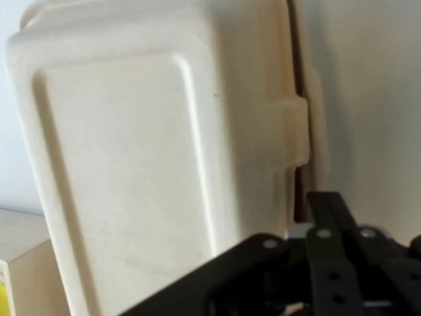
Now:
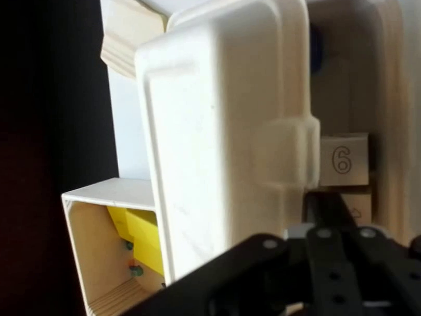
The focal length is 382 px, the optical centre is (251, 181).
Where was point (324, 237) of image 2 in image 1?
on the gripper
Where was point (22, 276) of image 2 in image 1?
out of view
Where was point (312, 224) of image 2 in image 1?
on the gripper
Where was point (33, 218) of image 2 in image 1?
out of view
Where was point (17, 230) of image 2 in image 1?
out of view
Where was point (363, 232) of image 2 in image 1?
on the gripper
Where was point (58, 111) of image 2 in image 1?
out of view
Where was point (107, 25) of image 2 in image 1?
out of view
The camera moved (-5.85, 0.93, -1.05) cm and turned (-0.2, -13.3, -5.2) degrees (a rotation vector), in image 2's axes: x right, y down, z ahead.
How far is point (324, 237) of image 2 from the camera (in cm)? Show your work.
Match in image 1: it moves with the camera, so can't triangulate
Estimated depth ≈ 12.5 cm
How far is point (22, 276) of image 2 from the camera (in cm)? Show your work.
Match in image 1: out of view, so can't triangulate
Estimated depth ≈ 86.8 cm
